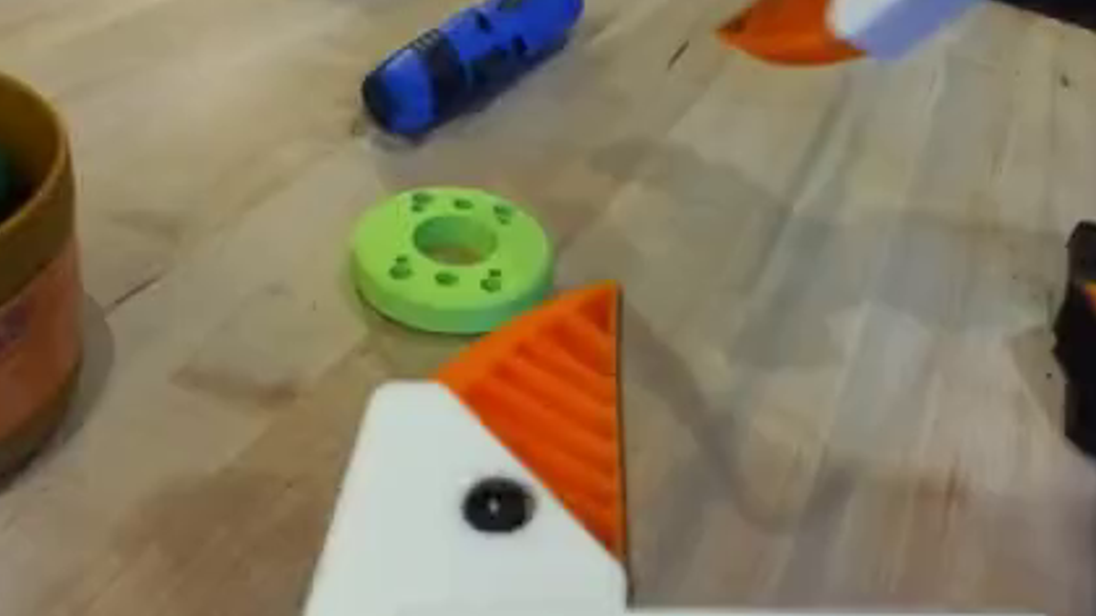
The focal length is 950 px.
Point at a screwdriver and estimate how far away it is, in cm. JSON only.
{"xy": [468, 53], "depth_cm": 54.2}
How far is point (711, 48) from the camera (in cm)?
69.7
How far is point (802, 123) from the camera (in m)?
0.629
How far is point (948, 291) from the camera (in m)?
0.503
